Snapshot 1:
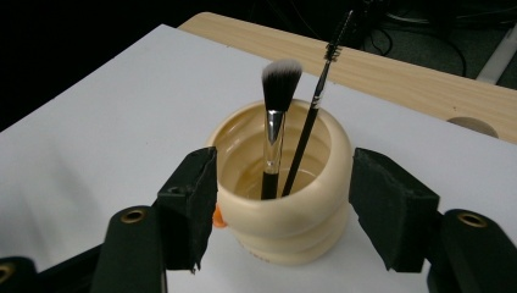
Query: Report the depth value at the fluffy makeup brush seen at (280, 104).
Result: 17.6 centimetres
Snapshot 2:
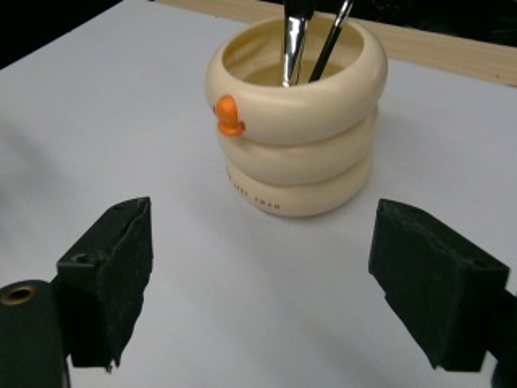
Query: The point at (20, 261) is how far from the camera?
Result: 25.1 centimetres
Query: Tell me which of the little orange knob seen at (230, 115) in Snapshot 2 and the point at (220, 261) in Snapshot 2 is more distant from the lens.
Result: The point at (220, 261) in Snapshot 2
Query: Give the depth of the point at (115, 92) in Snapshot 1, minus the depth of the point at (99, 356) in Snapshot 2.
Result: 36.3 centimetres
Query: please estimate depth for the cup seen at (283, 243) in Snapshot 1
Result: 16.8 centimetres
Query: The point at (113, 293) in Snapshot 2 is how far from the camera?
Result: 7.0 centimetres
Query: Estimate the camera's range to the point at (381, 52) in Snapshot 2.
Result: 19.2 centimetres
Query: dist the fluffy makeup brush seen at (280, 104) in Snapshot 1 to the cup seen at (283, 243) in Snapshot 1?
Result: 9.0 centimetres
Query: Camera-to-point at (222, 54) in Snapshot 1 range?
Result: 42.4 centimetres
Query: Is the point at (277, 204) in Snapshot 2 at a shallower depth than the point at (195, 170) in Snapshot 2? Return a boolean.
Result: True
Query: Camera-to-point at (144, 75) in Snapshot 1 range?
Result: 44.2 centimetres
